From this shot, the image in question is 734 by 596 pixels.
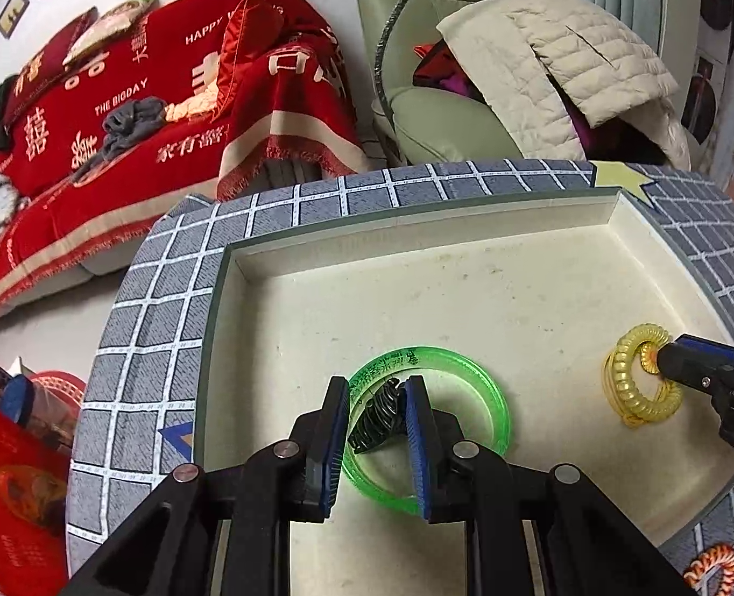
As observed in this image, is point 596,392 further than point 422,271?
No

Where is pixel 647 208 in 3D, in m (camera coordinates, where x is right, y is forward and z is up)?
(0.273, 0.230, 0.089)

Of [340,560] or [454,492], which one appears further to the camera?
[340,560]

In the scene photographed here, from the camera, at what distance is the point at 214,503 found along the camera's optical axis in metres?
0.058

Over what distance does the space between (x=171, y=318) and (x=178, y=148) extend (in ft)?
2.449

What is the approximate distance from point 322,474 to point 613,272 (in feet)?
0.733

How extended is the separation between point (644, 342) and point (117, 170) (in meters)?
1.127

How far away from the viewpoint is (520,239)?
209 mm

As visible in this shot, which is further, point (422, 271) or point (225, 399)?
point (422, 271)

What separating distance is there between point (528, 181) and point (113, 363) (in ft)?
1.182

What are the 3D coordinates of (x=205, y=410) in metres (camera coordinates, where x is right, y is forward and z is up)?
(-0.069, 0.124, -0.048)

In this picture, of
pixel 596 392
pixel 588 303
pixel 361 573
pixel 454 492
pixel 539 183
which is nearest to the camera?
pixel 454 492

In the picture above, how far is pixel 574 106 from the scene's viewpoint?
406mm

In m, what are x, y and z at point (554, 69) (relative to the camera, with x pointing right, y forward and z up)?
(0.310, 0.393, 0.386)

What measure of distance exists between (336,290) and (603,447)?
170mm

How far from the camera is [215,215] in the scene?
0.882 ft

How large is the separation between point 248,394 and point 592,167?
14.55 inches

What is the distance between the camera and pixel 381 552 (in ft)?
0.343

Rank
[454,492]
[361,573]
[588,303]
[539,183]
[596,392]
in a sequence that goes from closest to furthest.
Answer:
1. [454,492]
2. [361,573]
3. [596,392]
4. [588,303]
5. [539,183]

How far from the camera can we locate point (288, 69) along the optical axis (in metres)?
0.563

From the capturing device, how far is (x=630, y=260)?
189 mm

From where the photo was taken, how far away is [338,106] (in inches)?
25.27

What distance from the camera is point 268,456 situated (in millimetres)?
69
